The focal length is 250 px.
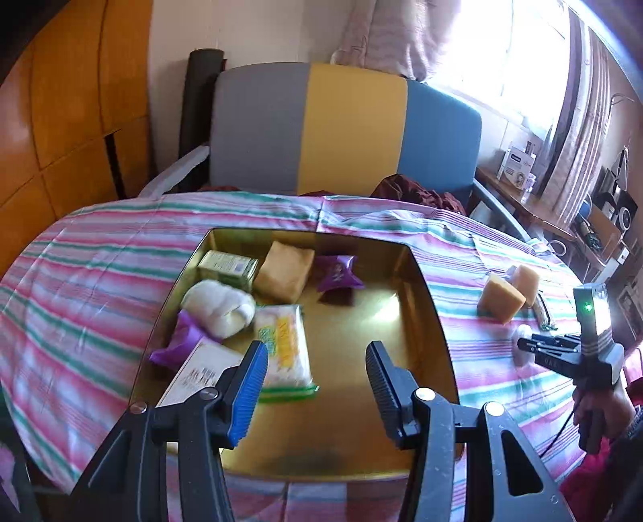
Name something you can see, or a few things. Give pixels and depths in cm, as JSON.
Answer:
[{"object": "tan sponge", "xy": [285, 270], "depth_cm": 29.5}, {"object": "green carton", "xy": [226, 265], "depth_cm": 28.8}, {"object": "gold-lined box", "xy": [426, 305], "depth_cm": 26.4}, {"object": "purple candy packet", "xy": [338, 273], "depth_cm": 29.6}, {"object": "yellow-printed packet", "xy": [282, 349], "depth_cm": 23.0}, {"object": "paper card", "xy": [201, 371], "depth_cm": 17.5}]

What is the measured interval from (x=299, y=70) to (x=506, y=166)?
107.4 centimetres

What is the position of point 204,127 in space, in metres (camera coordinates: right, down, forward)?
(-0.476, -0.652, 0.830)

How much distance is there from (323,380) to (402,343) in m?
0.104

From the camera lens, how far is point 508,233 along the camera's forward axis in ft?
2.198

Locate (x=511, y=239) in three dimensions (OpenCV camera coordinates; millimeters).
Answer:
(546, -116, 523)

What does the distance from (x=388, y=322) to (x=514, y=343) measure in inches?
8.93

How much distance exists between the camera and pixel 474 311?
1.070 ft

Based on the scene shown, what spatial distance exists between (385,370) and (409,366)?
0.624 ft

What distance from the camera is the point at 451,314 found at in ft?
1.039

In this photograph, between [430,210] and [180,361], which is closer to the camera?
[180,361]

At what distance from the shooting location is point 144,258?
33.6cm

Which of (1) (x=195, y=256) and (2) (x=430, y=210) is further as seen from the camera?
(2) (x=430, y=210)

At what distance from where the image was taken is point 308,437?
0.194 metres

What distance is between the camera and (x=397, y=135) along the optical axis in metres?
0.784

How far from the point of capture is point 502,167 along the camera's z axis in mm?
906

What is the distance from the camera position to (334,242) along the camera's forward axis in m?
0.326

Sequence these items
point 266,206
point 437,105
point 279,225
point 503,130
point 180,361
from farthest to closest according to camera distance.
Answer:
1. point 503,130
2. point 437,105
3. point 266,206
4. point 279,225
5. point 180,361
